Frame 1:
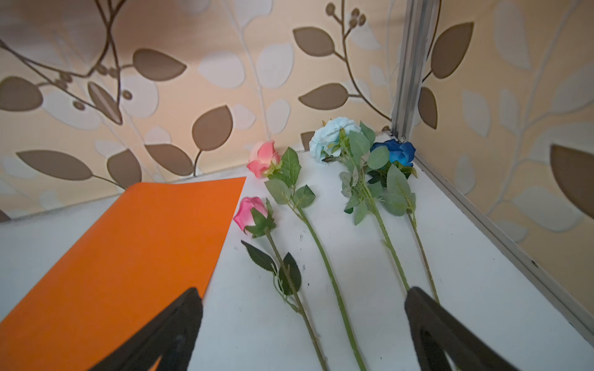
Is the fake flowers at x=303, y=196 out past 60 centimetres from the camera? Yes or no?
No
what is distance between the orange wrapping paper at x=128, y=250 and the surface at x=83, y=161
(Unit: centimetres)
My estimate is 26.0 centimetres.
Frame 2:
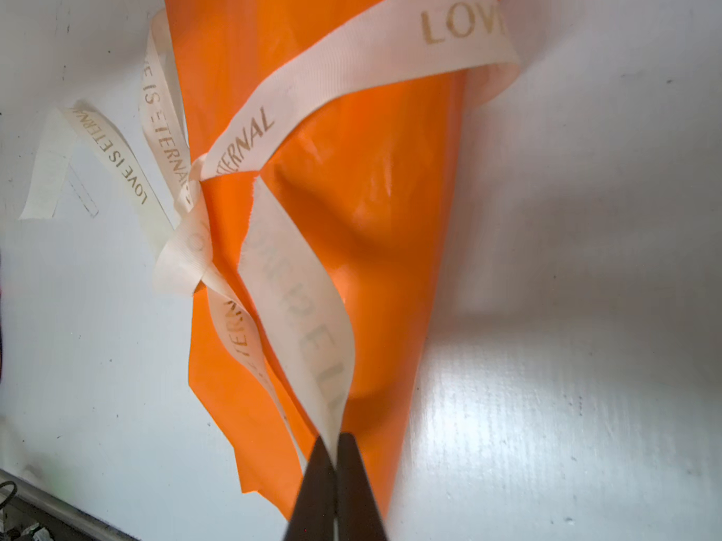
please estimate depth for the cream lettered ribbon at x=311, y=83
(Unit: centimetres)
It's 11.1 centimetres away.
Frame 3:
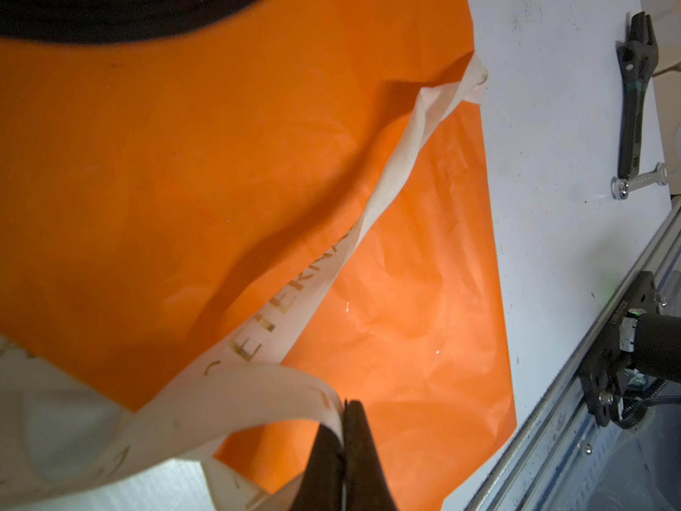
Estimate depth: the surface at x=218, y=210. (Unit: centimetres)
That's 12.3 centimetres.
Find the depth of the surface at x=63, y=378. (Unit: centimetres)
The camera is 10.2 centimetres from the surface at x=63, y=378.
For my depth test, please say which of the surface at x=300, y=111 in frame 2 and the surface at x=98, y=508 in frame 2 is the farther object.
My answer is the surface at x=98, y=508 in frame 2.
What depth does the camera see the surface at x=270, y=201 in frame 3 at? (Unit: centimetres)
Close to 13.2 centimetres.
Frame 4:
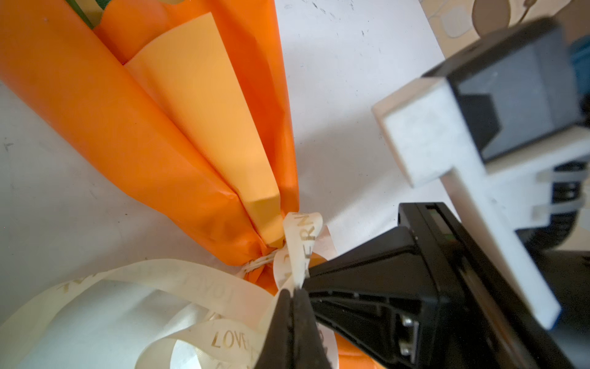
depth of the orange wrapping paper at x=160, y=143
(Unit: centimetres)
12.4 centimetres from the camera.
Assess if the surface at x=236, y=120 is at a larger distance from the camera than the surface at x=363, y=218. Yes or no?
No
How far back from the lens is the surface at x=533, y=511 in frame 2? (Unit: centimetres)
Looks like 15.9 centimetres.
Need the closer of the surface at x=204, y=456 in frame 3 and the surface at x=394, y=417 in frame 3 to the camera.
I'd say the surface at x=204, y=456 in frame 3.
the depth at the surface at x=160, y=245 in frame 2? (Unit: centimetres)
Estimated at 25.2 centimetres.
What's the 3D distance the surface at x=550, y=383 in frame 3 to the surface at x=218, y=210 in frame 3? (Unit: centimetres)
~31.5 centimetres
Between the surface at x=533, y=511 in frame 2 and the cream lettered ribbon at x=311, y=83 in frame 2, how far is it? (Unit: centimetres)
About 18.2 centimetres apart.
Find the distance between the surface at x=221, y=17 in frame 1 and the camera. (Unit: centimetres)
Looks like 34.9 centimetres.
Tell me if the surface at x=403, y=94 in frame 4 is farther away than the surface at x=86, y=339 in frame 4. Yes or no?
No
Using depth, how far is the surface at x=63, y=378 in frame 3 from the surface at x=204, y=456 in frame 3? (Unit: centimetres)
Straight line: 5.9 centimetres.
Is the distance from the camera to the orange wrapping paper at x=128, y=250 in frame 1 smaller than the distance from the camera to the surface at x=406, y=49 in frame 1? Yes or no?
Yes
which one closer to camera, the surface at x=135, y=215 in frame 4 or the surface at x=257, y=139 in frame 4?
Should be the surface at x=257, y=139 in frame 4.
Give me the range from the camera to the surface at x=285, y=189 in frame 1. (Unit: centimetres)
Looks like 35.8 centimetres.
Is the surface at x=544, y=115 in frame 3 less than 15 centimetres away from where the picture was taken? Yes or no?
No
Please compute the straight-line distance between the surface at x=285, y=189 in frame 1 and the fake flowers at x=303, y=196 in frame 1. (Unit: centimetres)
The distance is about 3.5 centimetres.
